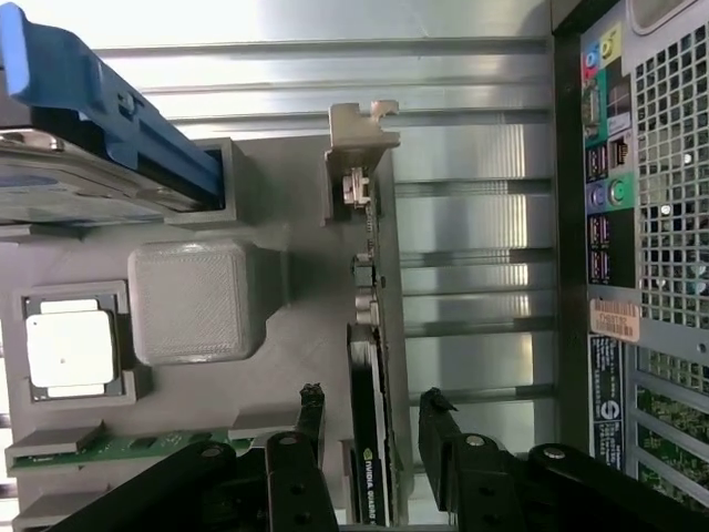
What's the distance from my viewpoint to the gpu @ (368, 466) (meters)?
0.168m
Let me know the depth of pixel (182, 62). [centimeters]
24.1cm
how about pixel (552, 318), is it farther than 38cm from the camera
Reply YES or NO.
NO
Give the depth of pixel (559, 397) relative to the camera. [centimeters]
23.7cm
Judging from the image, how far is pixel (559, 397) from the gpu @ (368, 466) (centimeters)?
12.8cm
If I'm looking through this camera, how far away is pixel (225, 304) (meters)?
0.098m
